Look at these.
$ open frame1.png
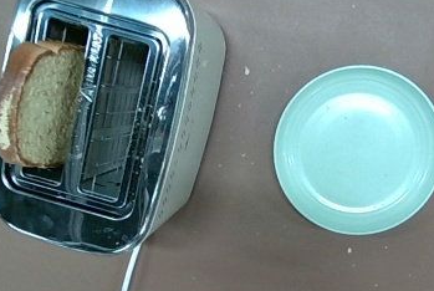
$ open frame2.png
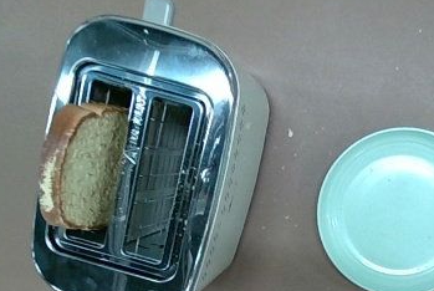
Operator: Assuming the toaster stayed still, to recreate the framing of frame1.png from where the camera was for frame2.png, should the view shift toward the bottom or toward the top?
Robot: Toward the bottom.
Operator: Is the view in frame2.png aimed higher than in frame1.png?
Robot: Yes.
